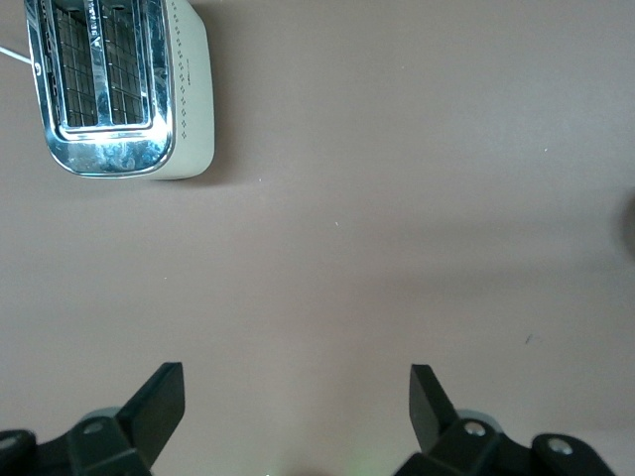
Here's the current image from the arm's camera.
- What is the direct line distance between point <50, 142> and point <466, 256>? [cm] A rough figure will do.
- 59cm
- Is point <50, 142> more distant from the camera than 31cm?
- Yep
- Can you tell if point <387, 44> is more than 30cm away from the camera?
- Yep
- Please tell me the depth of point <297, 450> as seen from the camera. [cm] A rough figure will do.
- 68cm
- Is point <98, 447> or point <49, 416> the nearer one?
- Point <98, 447>
